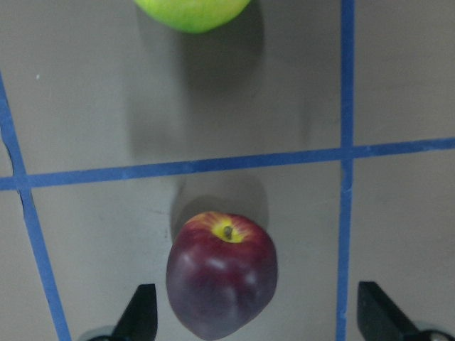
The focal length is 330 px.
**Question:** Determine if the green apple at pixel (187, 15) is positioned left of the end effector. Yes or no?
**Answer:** yes

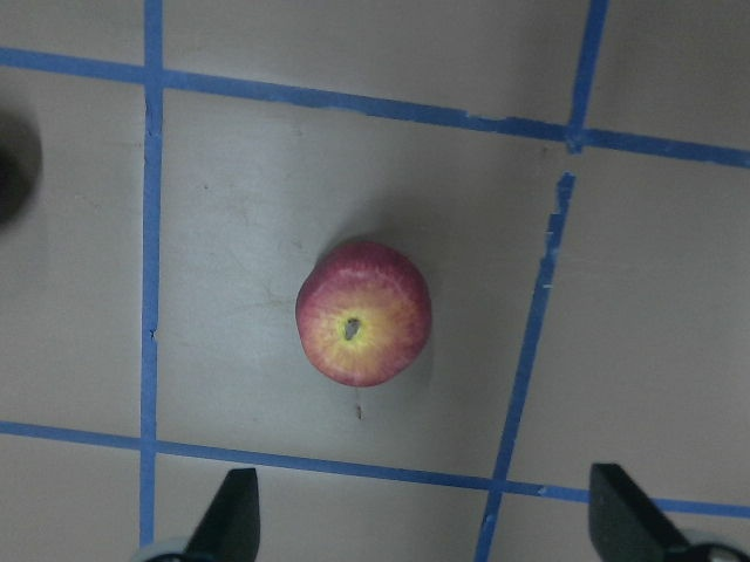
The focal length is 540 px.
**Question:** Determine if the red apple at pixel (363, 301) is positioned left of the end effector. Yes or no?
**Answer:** yes

